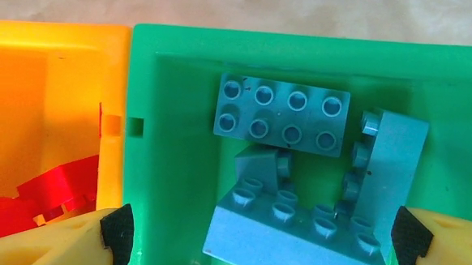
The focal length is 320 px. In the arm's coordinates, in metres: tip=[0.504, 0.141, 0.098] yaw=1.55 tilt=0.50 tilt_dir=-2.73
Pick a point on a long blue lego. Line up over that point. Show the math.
Long blue lego: pixel (305, 250)
Where the gripper would land: (281, 190)
Error right in the image: about 0.011 m
Error up in the image: about -0.016 m
Image right, in the arm's axes = (cos(yaw), sin(yaw)) = (cos(1.55), sin(1.55)) = (0.021, 1.000)
Image up, in the arm's axes = (-sin(yaw), cos(yaw)) = (-1.000, 0.021)
Move = error right * image right + error up * image up = 0.011 * (0.021, 1.000) + (-0.016) * (-1.000, 0.021) = (0.016, 0.011) m
New position = tip + move = (0.504, 0.141) + (0.016, 0.011) = (0.520, 0.152) m
Length of the move = sqrt(0.016^2 + 0.011^2) = 0.019 m
Lined up before the move (within 0.02 m)? 0.019 < 0.02, so yes
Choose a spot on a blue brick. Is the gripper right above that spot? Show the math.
Blue brick: pixel (281, 114)
Where the gripper would land: (281, 190)
Error right in the image: about -0.003 m
Error up in the image: about 0.030 m
Image right, in the arm's axes = (cos(yaw), sin(yaw)) = (cos(1.55), sin(1.55)) = (0.021, 1.000)
Image up, in the arm's axes = (-sin(yaw), cos(yaw)) = (-1.000, 0.021)
Move = error right * image right + error up * image up = -0.003 * (0.021, 1.000) + 0.030 * (-1.000, 0.021) = (-0.030, -0.002) m
New position = tip + move = (0.504, 0.141) + (-0.030, -0.002) = (0.474, 0.139) m
Length of the move = sqrt((-0.030)^2 + (-0.002)^2) = 0.030 m
Lined up (within 0.02 m)? 0.030 >= 0.02, so no
